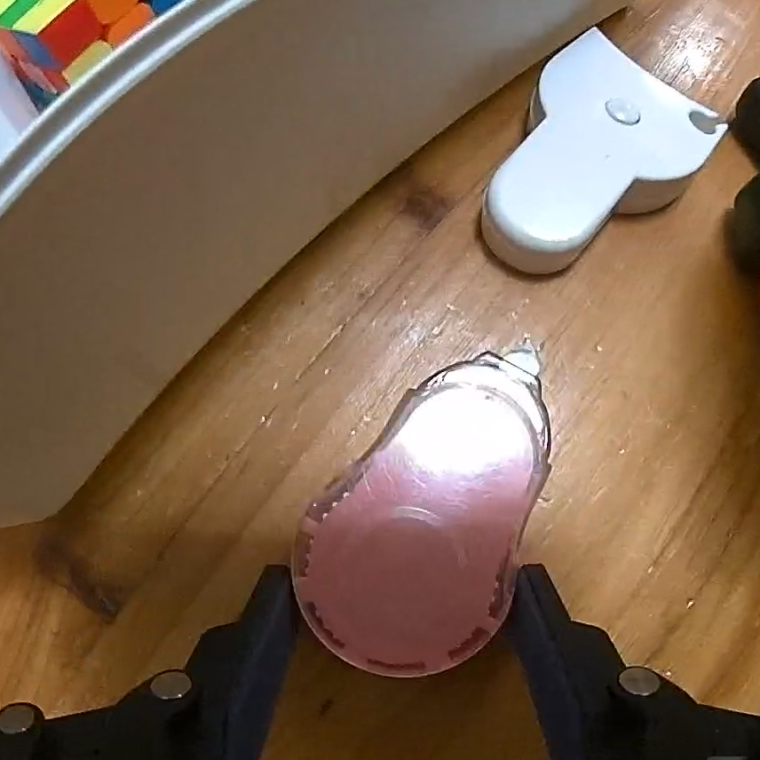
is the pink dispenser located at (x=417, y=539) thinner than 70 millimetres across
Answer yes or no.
yes
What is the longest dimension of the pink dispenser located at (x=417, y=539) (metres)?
0.072 metres
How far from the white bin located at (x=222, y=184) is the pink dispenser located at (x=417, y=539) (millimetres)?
77 millimetres
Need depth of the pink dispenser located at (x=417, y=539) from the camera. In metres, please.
0.109 metres
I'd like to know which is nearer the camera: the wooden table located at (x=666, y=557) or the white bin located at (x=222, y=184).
the white bin
